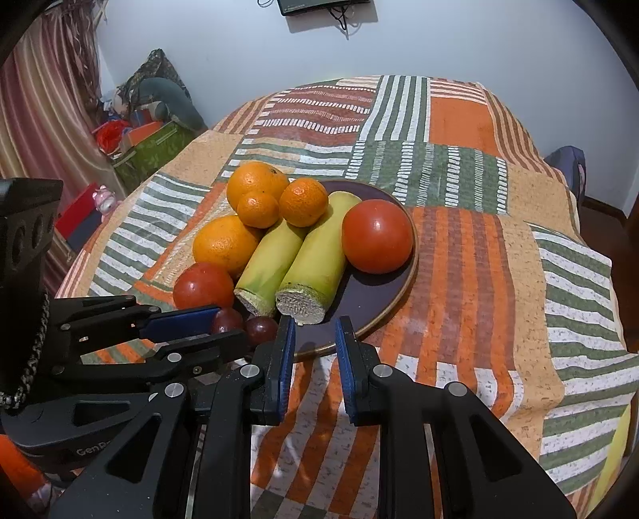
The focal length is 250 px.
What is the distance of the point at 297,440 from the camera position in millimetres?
111

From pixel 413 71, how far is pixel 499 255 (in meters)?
1.100

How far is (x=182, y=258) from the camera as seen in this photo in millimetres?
257

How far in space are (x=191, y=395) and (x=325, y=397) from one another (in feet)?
0.264

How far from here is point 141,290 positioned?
24.2 centimetres

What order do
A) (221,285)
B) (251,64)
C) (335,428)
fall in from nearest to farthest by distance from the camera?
(335,428), (221,285), (251,64)

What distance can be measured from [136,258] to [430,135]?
447mm

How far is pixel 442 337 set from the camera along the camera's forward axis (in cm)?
13.1

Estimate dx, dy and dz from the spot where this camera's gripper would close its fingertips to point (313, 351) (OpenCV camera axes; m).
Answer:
(0.000, 0.013, 0.007)

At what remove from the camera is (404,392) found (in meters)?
0.065

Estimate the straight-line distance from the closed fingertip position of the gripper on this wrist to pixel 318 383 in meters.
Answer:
0.033

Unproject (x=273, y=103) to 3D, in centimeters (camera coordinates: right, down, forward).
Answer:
(-7.4, -30.9, 39.6)

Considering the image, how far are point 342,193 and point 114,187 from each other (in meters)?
1.724

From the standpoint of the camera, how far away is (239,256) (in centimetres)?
18.7

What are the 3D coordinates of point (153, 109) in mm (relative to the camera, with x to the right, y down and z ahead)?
(-945, -922, 1022)

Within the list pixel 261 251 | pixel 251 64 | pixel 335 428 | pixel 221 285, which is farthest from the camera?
pixel 251 64

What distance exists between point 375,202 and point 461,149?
0.696 ft

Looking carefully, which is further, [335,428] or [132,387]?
[335,428]

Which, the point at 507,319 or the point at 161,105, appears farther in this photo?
the point at 161,105

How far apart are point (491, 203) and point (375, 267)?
211mm

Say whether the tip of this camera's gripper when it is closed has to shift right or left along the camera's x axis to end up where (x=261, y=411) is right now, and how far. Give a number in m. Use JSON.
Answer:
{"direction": "left", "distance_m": 0.017}

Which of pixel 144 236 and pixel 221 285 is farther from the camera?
pixel 144 236

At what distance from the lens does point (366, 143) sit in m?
0.318

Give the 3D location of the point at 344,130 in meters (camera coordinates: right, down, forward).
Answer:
(0.050, -0.210, 0.345)

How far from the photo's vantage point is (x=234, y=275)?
0.193 metres

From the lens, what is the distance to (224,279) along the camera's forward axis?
0.537ft

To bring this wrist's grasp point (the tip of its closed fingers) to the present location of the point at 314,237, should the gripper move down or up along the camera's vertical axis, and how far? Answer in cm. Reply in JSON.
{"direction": "up", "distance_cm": 5.6}
